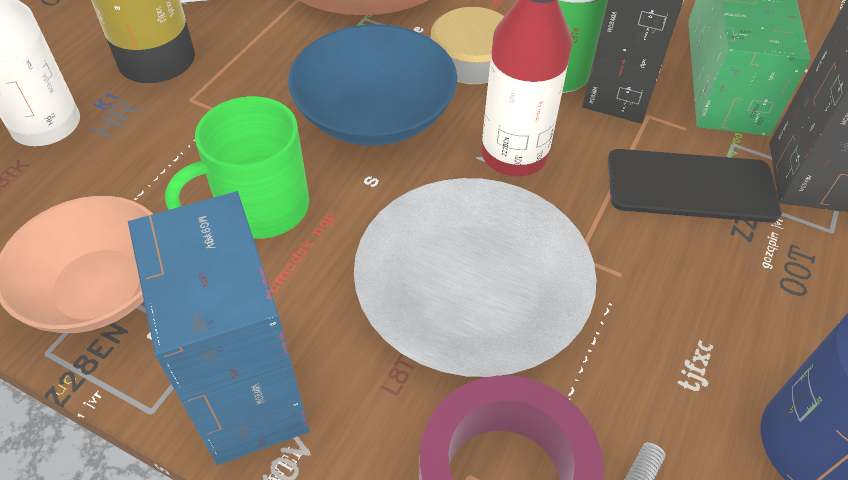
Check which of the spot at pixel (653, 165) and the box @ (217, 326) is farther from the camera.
the spot at pixel (653, 165)
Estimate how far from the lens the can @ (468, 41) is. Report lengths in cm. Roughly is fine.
71 centimeters
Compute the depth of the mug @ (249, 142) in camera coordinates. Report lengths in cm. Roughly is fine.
62 centimeters
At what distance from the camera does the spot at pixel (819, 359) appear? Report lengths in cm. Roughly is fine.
44 centimeters
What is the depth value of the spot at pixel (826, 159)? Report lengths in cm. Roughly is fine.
59 centimeters
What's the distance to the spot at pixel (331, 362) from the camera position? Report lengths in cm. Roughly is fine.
54 centimeters
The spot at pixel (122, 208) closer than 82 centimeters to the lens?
yes
